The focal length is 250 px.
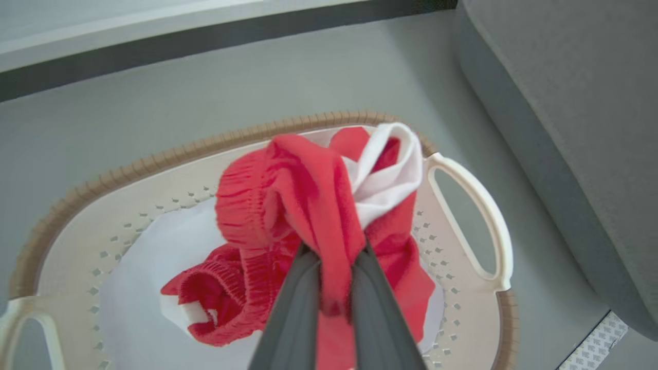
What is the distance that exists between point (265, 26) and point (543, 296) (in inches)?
23.13

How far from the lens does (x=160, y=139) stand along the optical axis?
12.80 inches

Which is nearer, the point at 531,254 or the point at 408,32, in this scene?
the point at 531,254

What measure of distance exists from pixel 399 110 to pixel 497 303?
328 millimetres

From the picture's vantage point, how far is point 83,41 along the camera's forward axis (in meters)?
0.278

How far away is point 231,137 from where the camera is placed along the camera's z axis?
0.187 m

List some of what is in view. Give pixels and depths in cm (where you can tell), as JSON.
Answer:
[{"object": "dark baseboard", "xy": [205, 36], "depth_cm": 35.1}, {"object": "red clothing", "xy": [303, 185]}]

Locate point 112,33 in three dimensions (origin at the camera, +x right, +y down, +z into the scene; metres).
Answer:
(-0.264, -0.197, 0.288)

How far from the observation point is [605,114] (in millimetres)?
236

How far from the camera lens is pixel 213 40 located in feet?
1.191

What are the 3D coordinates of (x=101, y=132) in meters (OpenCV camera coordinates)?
(-0.295, -0.081, 0.311)

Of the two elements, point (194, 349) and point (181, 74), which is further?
point (181, 74)

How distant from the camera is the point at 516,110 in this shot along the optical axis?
31.5 cm

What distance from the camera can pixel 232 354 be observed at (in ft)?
0.687

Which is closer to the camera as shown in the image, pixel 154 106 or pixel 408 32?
pixel 154 106

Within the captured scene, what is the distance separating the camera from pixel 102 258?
7.52 inches

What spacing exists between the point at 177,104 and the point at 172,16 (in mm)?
106

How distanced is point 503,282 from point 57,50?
511mm
